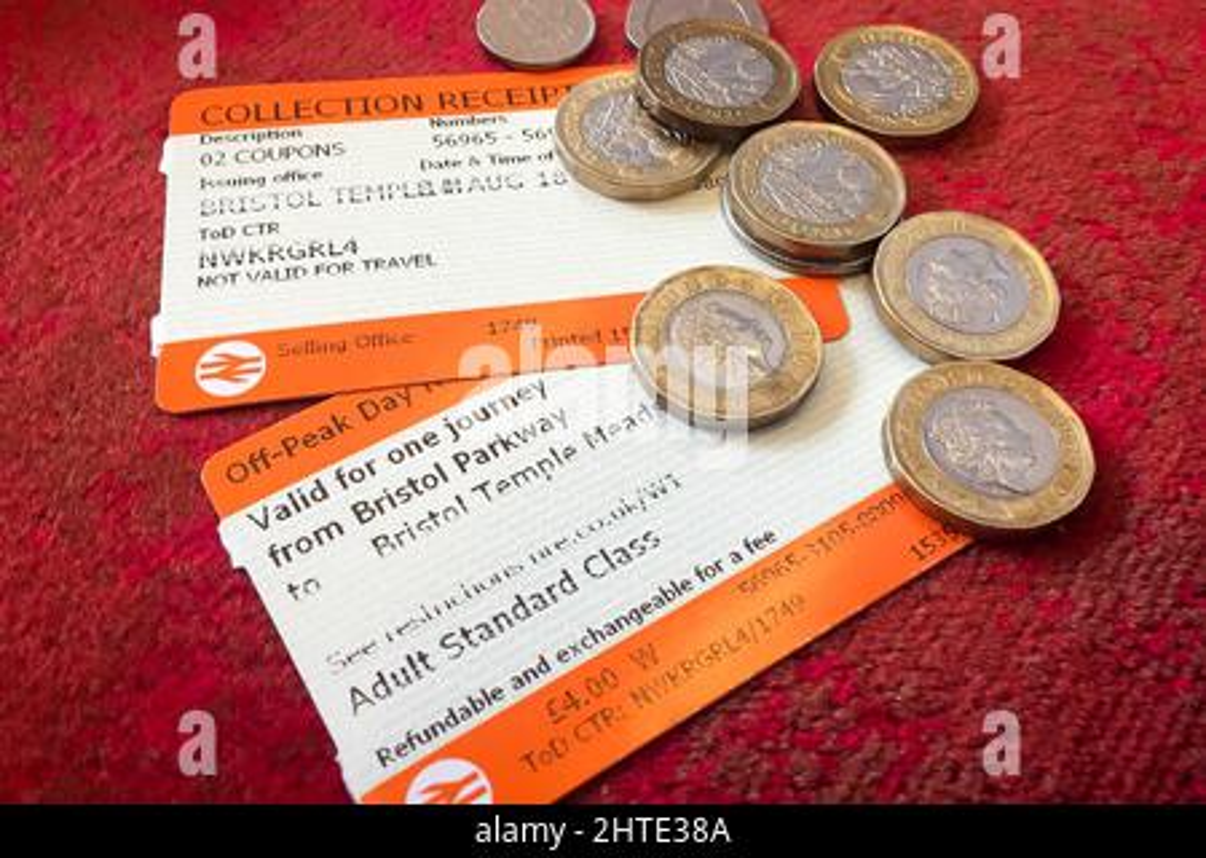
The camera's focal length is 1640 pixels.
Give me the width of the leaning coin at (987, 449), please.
2.4 cm
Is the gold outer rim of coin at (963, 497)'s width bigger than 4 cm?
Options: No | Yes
No
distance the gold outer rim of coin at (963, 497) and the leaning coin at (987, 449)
0.7 cm
